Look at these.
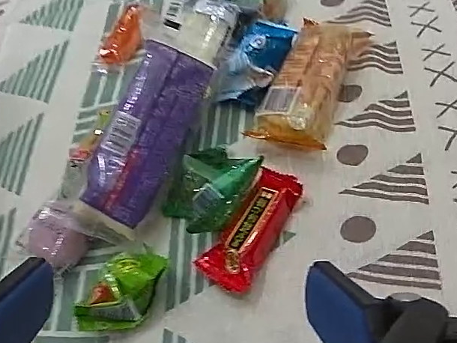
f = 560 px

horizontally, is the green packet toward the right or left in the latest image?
left
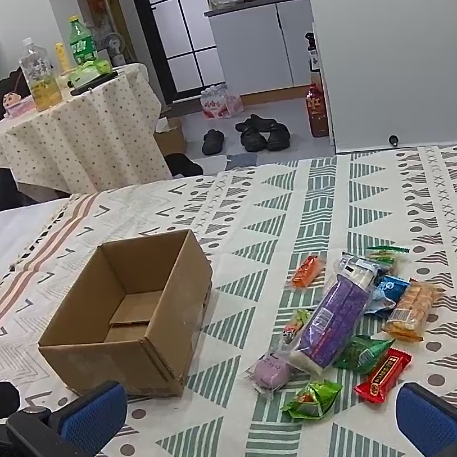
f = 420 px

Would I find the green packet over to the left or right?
right
